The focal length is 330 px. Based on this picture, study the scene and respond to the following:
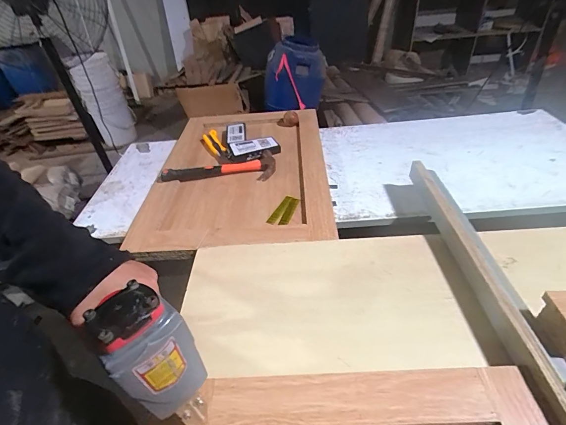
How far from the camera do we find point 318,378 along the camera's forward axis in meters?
0.37

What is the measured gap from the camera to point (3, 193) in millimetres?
295

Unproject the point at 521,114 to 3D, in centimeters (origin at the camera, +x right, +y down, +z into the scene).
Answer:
(68.9, -28.2, 94.9)

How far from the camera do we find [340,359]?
40.3 centimetres

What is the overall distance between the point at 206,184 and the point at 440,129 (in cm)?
66.0

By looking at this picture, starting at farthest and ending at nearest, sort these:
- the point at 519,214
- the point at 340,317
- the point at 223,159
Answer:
the point at 223,159 → the point at 519,214 → the point at 340,317

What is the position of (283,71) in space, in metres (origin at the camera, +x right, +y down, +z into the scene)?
(0.003, -0.827, 1.926)

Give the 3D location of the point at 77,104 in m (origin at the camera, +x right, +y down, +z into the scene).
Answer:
(-0.960, -0.505, 1.526)

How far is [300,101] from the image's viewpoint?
1962 mm

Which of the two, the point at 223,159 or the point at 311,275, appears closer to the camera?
the point at 311,275

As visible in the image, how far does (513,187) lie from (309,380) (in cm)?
60.7

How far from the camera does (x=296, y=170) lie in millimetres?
755

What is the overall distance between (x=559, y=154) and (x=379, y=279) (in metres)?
0.61

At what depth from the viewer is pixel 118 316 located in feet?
0.80

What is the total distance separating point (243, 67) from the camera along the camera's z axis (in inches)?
87.93

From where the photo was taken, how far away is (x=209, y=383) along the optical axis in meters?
0.37

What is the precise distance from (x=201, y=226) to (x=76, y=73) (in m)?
1.75

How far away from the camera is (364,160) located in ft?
2.69

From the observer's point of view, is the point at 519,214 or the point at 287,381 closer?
the point at 287,381

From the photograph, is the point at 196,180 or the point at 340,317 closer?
the point at 340,317

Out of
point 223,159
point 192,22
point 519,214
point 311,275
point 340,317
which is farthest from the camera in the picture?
point 192,22

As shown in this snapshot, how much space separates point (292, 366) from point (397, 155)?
60.0cm

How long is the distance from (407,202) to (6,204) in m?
0.64
